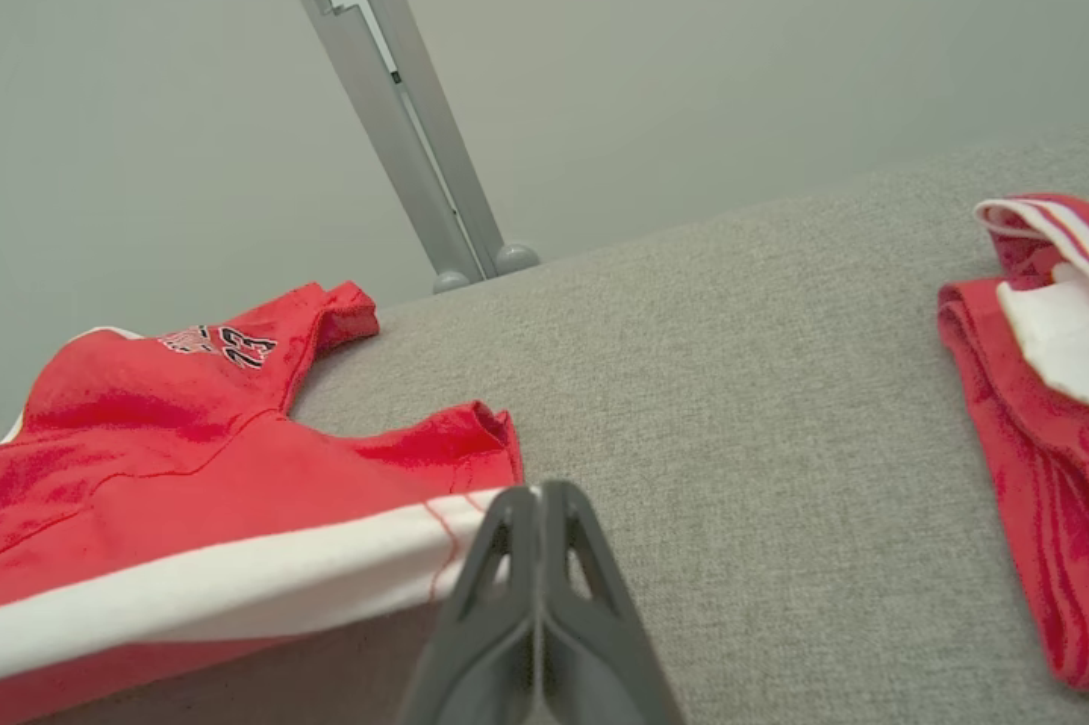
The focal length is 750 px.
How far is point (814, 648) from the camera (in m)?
0.157
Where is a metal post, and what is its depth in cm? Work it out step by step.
Position in the image: (394, 88)
Opposite edges: (351, 105), (433, 67)
Size in the image = √((433 - 351)² + (105 - 67)²) = 90 px
Physical size ≈ 7.6 cm
Distance = focal length × physical size / size in the image = 750 × 7.6 / 90 = 63.3 cm
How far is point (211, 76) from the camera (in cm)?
61.7
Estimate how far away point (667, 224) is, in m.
0.660
